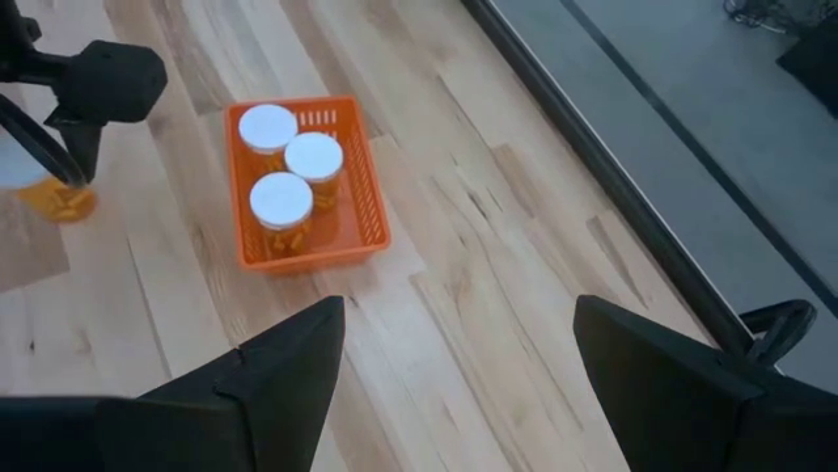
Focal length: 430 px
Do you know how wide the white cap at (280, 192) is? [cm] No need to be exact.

4 cm.

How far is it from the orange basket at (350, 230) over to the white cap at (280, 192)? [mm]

85 mm.

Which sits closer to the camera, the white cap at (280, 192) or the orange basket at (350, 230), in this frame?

The white cap.

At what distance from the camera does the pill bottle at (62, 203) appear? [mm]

327 mm.

